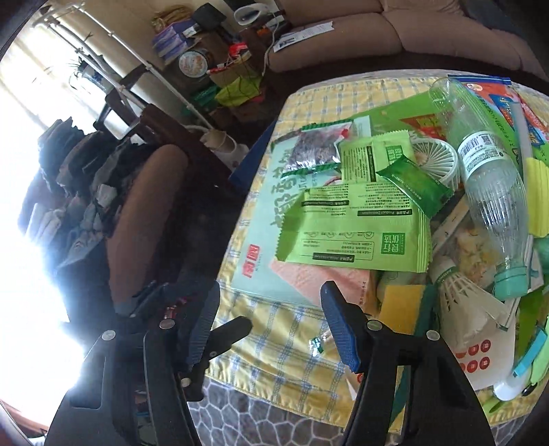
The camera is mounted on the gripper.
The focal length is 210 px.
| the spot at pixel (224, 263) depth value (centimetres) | 29 |
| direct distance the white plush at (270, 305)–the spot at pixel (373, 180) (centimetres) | white plush not visible |
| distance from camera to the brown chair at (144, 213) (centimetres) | 59 |
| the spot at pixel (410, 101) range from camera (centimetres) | 21 |
